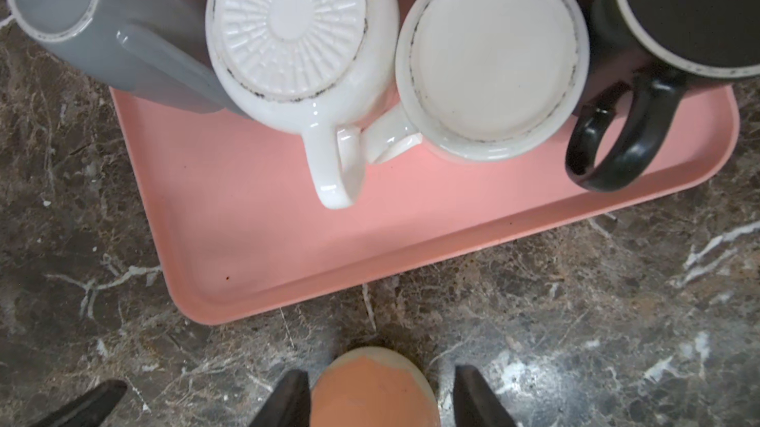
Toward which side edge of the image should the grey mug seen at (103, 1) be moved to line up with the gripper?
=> Right.
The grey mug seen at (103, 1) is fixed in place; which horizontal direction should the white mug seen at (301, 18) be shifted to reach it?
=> Left.
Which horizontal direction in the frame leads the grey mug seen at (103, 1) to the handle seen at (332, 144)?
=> Right.
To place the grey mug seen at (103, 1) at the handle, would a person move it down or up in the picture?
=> Down.
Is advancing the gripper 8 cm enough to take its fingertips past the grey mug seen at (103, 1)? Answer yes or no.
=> No.
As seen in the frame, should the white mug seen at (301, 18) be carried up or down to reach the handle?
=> Down.
